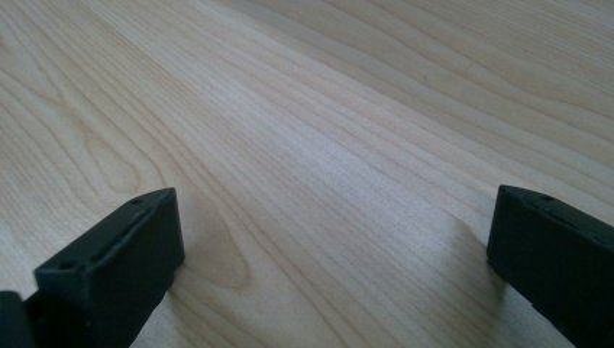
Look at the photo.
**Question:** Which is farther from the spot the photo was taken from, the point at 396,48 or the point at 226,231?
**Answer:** The point at 396,48.

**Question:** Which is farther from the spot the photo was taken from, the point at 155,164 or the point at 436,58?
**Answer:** The point at 436,58.

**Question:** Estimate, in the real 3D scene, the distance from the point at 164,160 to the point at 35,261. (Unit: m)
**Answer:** 0.049 meters.

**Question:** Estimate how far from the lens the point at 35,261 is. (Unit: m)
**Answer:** 0.098 meters.

